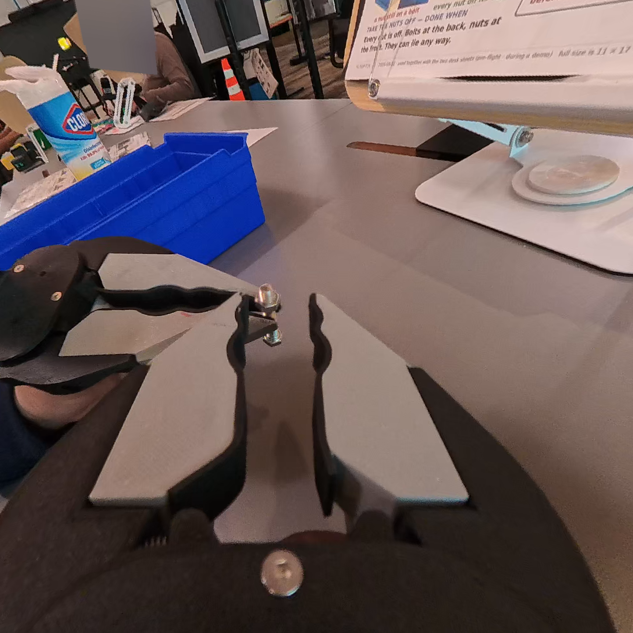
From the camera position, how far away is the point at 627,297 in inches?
9.56

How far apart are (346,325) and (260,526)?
0.14 m

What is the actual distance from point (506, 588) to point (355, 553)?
0.074ft

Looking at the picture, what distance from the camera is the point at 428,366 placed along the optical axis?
0.24 metres

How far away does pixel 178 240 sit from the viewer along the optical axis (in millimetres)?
364

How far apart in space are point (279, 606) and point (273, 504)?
0.17 m

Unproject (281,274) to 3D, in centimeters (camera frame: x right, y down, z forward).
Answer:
(-3.8, -4.2, 35.6)

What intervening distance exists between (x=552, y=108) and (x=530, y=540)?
220 mm

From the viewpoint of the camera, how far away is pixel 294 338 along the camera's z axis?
0.29 m

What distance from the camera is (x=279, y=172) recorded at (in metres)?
0.56

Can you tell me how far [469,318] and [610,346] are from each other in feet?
0.24

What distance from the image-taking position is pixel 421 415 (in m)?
0.08

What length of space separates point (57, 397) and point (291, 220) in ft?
1.02

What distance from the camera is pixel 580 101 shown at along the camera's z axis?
0.619ft

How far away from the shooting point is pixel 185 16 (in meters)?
1.09

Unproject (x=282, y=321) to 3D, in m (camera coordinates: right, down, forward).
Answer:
(-0.032, 0.006, 0.305)

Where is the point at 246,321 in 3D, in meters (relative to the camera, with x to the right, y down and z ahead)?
(-0.027, 0.002, 0.128)

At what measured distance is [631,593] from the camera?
0.14 m
